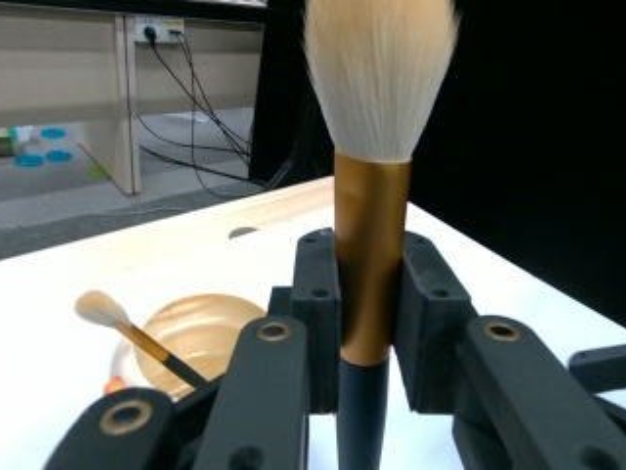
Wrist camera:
[request] Tell which is farther away: the surface at (570, 312) or the brush near (372, 243). Answer in a sentence.
[reply] Of the surface at (570, 312) and the brush near (372, 243), the one sitting further away is the surface at (570, 312).
[request] What's the camera depth reading for the surface at (130, 302)? Roughly is fine. Answer in a sentence.
[reply] Measured from the camera, the surface at (130, 302) is 38 cm away.
[request] How far into the scene is the surface at (177, 277), counting from the camera? Roughly is fine. Answer in a sentence.
[reply] The surface at (177, 277) sits 42 cm from the camera.
[request] Estimate the depth separation of the surface at (312, 110) relative to the surface at (186, 328). Roughly is fine. Answer in a sentence.
[reply] In this image, the surface at (312, 110) is behind the surface at (186, 328) by roughly 115 cm.
